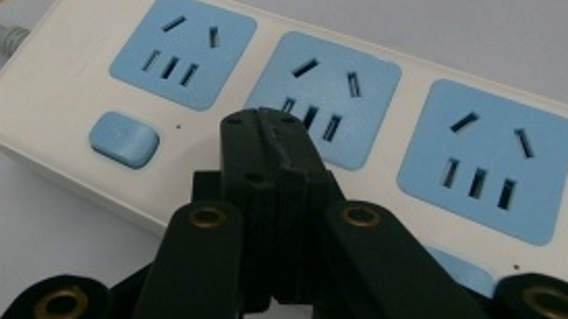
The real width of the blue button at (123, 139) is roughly 1.2 cm.
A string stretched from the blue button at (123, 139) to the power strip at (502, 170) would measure 9.3 cm.
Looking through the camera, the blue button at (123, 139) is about 11.8 cm away.
